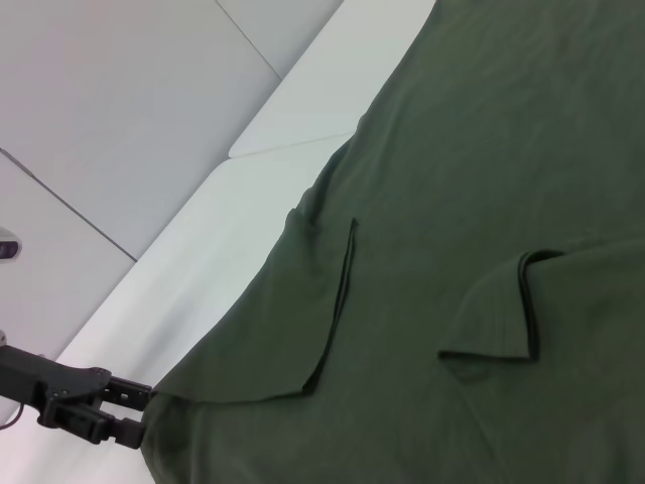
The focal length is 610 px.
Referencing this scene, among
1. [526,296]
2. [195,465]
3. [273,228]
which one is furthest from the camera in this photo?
[273,228]

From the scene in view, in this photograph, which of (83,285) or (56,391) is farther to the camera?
(83,285)

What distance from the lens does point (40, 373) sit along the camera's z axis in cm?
51.7

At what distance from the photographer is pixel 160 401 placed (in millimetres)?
529

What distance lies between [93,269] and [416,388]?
25.49 inches

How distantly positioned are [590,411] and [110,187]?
0.762 m

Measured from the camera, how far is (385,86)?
713mm

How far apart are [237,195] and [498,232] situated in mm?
477

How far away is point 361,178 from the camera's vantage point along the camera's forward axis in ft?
1.961

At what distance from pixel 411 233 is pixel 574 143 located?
132mm

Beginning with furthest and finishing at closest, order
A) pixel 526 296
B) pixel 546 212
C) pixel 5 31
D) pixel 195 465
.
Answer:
pixel 5 31 > pixel 195 465 > pixel 546 212 > pixel 526 296

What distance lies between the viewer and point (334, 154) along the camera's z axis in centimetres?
66.8

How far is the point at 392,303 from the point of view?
0.431 metres

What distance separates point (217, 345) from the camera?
0.547 meters

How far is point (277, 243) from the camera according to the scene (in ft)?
1.984

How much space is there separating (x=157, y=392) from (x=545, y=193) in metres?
0.365

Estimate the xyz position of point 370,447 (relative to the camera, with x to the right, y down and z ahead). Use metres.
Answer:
(0.024, 0.117, 0.353)

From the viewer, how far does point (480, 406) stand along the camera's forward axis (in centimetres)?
31.9

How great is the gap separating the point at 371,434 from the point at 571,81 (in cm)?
31.1

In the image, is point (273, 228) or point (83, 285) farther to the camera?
point (83, 285)

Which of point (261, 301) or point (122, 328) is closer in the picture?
point (261, 301)

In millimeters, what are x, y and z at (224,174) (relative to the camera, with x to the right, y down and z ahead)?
(-155, -103, 912)

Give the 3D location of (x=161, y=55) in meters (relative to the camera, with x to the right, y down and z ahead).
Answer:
(-0.250, -0.283, 0.924)
